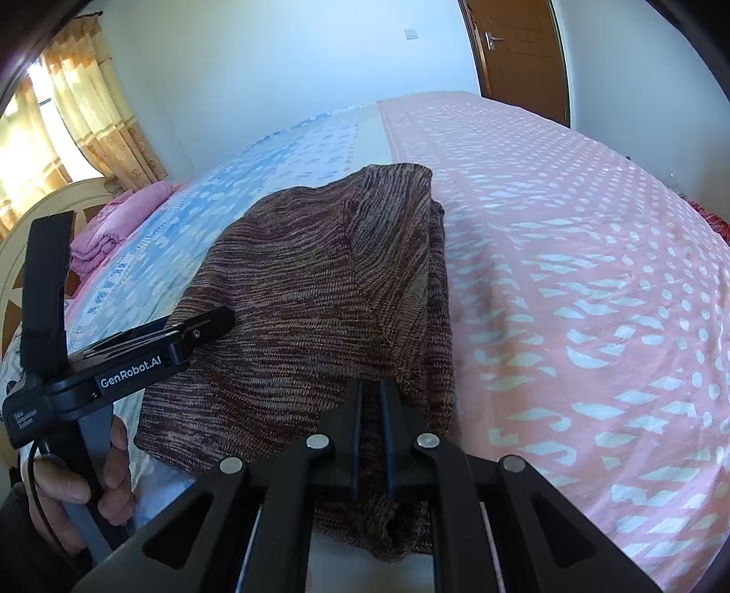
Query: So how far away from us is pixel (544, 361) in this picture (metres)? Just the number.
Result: 0.112
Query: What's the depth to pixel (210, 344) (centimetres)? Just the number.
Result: 16.4
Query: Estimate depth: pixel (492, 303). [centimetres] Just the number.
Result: 14.3
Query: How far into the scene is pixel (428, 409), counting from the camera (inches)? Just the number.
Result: 4.1
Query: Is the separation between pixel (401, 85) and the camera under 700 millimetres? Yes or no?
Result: no
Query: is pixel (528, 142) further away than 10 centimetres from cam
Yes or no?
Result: yes
